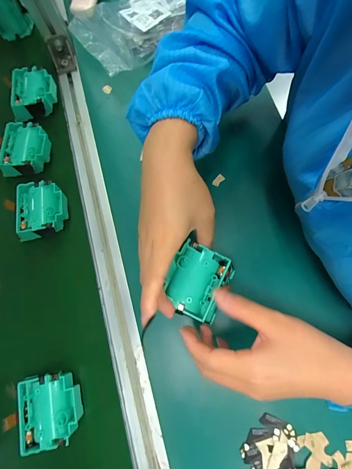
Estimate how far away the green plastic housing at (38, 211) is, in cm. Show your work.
Edge pixels: (41, 180), (41, 237)
Physical size ≈ 8.2 cm
Apparent size = 237 − 180 = 57 px
Focal length ≈ 270 px
Depth = focal length × physical size ÷ apparent size = 270 × 8.2 ÷ 57 = 38.8 cm
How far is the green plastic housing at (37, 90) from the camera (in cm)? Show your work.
Edge pixels: (33, 66), (33, 118)
Physical size ≈ 8.5 cm
Apparent size = 118 − 66 = 52 px
Depth = focal length × physical size ÷ apparent size = 270 × 8.5 ÷ 52 = 44.1 cm
